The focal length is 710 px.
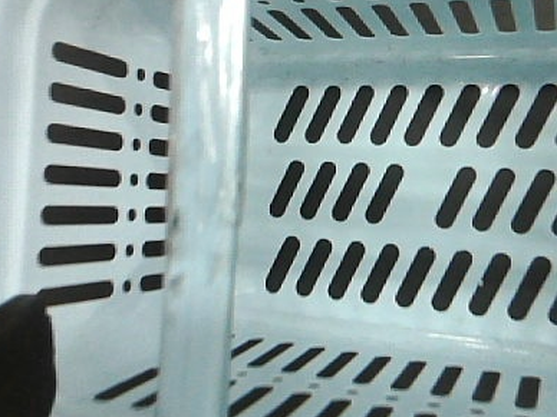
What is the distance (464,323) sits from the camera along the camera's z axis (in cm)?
33.2

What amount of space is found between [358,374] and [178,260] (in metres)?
0.196

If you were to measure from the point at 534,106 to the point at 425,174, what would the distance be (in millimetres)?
59

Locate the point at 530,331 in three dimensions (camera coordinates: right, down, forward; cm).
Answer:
(11.3, 5.5, 31.9)

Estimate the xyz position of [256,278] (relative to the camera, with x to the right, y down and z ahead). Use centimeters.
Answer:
(-1.2, 3.7, 37.2)

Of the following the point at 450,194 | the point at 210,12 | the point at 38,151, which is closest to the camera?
the point at 210,12

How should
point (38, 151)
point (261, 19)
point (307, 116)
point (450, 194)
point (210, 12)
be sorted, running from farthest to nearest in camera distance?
point (307, 116) → point (450, 194) → point (261, 19) → point (38, 151) → point (210, 12)

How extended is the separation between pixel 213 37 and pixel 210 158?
0.073 ft

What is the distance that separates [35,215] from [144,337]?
74mm

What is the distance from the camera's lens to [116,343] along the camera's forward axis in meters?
0.300

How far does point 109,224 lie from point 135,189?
21 millimetres

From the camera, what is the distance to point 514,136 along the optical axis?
32.3cm

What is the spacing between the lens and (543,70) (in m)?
0.316

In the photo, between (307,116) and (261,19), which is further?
(307,116)

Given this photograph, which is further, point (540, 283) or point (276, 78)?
point (276, 78)

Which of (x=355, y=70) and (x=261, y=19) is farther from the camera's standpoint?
(x=355, y=70)

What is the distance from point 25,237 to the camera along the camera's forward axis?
0.273m

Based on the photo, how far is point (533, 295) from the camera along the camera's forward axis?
12.60 inches

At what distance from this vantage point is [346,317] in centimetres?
35.4

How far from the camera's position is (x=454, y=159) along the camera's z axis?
33.5 cm

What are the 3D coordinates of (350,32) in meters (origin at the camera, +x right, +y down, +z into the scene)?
(0.033, -0.081, 0.320)

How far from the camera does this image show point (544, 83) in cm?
31.6

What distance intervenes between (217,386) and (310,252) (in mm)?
234
